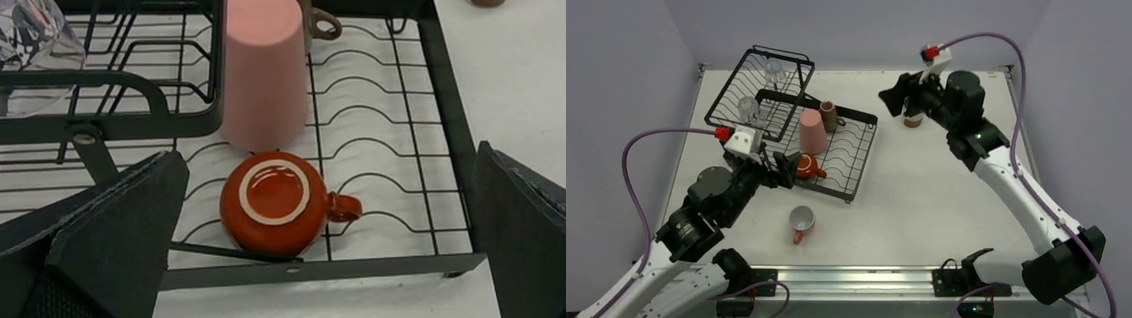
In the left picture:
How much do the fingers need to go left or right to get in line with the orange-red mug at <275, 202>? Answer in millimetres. left: 45 mm
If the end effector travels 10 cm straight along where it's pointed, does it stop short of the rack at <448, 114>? yes
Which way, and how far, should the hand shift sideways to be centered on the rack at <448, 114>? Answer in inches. right: 3.9 in
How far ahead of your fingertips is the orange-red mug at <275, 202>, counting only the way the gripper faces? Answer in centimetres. about 10.8 cm
